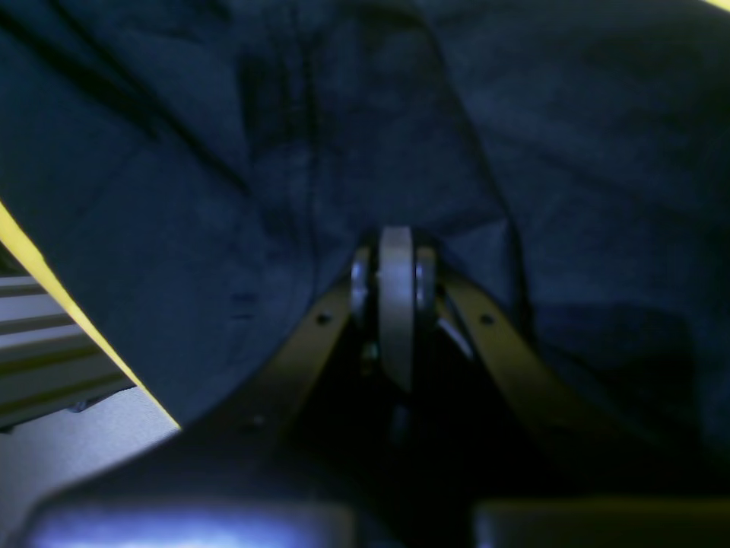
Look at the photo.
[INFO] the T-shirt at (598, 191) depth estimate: 12 centimeters
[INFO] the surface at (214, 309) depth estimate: 17 centimeters
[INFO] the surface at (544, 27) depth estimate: 12 centimeters
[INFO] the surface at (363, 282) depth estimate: 9 centimeters
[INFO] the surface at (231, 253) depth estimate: 17 centimeters
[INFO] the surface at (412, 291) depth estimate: 9 centimeters
